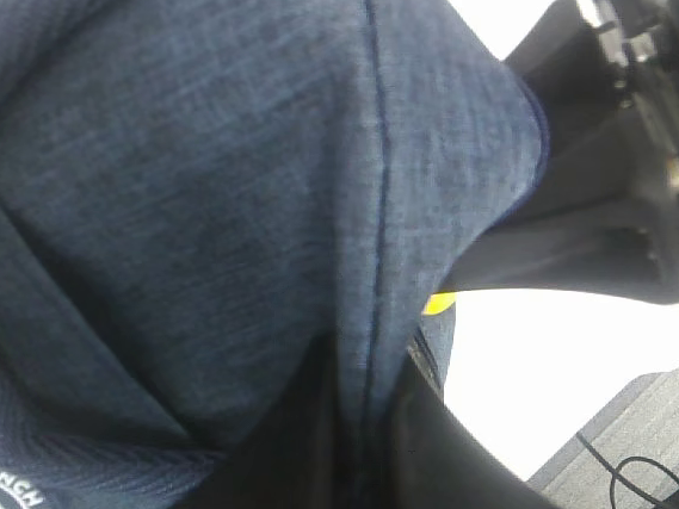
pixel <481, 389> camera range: 401 millimetres
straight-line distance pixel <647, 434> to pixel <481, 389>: 1534 millimetres
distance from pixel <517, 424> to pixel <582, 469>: 1253 millimetres
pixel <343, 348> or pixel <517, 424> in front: pixel <343, 348>
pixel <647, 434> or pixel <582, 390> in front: pixel <582, 390>
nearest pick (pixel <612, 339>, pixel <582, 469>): pixel <612, 339>
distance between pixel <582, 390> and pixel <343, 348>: 395 millimetres
